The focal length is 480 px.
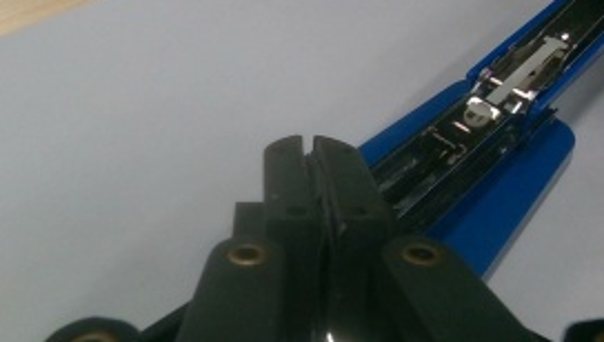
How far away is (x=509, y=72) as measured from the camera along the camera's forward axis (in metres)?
0.164

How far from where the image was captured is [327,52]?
0.223 meters

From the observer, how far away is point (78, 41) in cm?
21.9

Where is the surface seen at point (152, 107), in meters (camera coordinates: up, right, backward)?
(0.026, -0.061, -0.191)

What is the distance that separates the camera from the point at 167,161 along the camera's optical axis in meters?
0.172

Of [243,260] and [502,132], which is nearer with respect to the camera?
[243,260]

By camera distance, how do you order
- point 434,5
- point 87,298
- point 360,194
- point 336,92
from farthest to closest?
1. point 434,5
2. point 336,92
3. point 87,298
4. point 360,194

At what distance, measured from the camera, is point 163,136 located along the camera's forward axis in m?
0.180

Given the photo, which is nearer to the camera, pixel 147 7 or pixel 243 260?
pixel 243 260

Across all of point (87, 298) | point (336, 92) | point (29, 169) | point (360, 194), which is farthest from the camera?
point (336, 92)

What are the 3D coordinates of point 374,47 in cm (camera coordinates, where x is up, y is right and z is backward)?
(5.8, 3.3, -22.7)

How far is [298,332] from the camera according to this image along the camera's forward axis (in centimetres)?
8.4

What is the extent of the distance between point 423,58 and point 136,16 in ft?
0.465

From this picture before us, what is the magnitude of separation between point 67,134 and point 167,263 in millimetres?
73

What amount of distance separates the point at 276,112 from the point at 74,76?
9.1 cm

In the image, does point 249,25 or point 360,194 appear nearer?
point 360,194

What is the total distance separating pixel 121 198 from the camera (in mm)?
160

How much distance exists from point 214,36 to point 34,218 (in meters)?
0.119

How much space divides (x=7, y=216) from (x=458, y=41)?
206 mm

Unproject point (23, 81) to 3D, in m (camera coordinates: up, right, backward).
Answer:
(0.039, -0.121, -0.197)

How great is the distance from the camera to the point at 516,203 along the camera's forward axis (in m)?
0.157

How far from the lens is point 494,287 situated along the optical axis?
0.483 ft

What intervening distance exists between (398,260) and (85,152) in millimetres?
139
